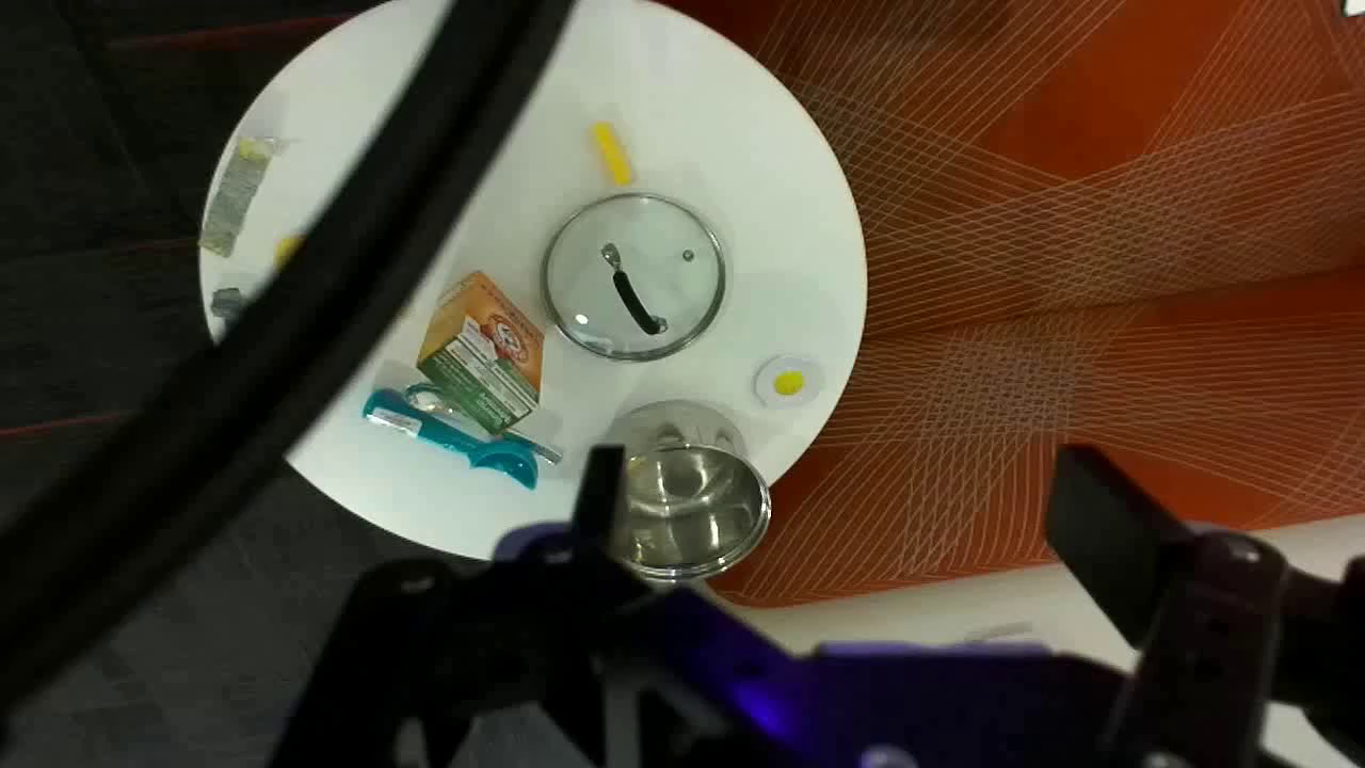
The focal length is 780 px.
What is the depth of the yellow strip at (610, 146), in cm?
63.1
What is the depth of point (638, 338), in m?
0.753
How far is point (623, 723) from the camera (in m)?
0.098
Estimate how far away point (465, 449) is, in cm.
77.1
